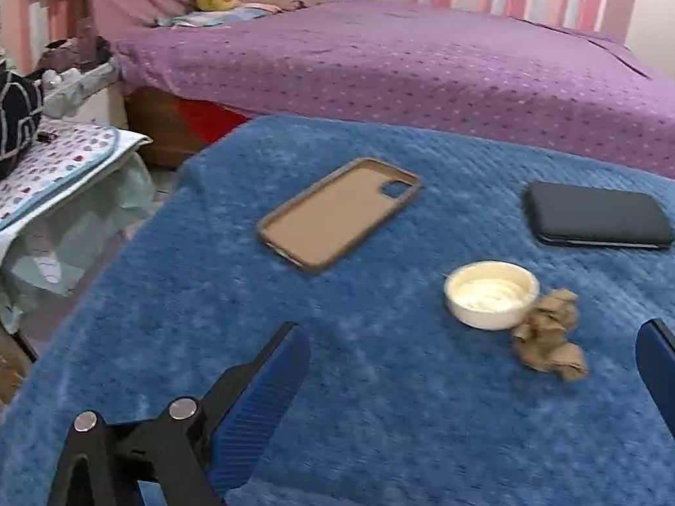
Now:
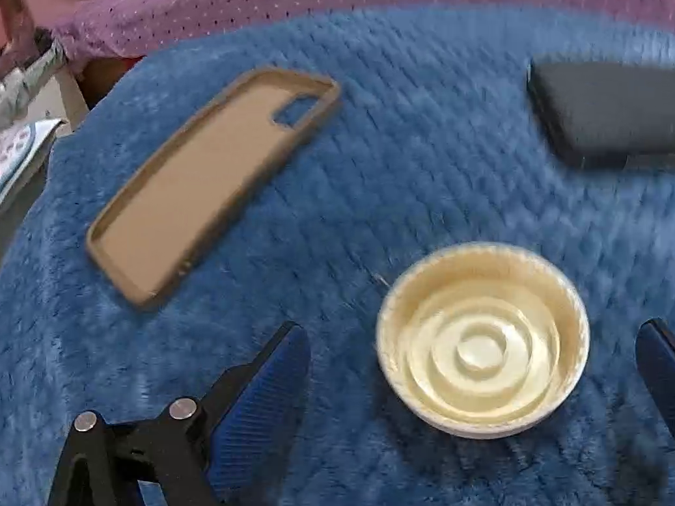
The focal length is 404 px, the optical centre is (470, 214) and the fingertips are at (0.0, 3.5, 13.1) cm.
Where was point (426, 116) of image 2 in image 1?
[467, 204]
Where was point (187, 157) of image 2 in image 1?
[323, 199]
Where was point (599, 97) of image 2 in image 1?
[562, 203]
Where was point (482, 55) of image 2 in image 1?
[497, 173]
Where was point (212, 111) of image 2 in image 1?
[339, 176]
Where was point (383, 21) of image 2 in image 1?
[438, 140]
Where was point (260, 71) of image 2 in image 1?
[367, 159]
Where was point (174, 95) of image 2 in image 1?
[301, 157]
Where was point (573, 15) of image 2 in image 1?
[559, 153]
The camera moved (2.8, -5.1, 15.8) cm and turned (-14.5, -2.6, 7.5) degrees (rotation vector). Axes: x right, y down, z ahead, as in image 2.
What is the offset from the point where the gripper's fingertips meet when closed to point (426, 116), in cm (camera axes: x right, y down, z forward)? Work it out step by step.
In image 1: (467, 204)
Lens distortion: small
Without the rotation = (467, 204) rotated by (14.5, 2.6, -7.5) degrees = (477, 98)
Shift in x = 477 - 426 = 51 px
Pixels from centre = 477 - 470 = 7 px
Depth = (focal length · move right - pixels from centre · move ahead) / shift = (404 · 2.8 - 7 · 15.8) / 51 = (1131.2 - 110.6) / 51 = 1020.6 / 51 = 20.0 cm
Right of the camera ≈ -2.2 cm
Down from the camera ≈ -5.0 cm
Offset = (right, down, depth) - fingertips = (-2.2, -5.0, 20.0) - (0.0, 3.5, 13.1) = (-2.2, -8.5, 6.9) cm
Is that point where the fingertips would close? no
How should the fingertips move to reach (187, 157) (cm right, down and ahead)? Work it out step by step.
In image 1: (323, 199)
Lens distortion: too large to triangulate
Estimated depth ≈ 16.7 cm
Right of the camera ≈ -14.4 cm
Down from the camera ≈ -2.9 cm
Offset = (right, down, depth) - fingertips = (-14.4, -2.9, 16.7) - (0.0, 3.5, 13.1) = (-14.4, -6.4, 3.6) cm
Is that point where the fingertips would close? no
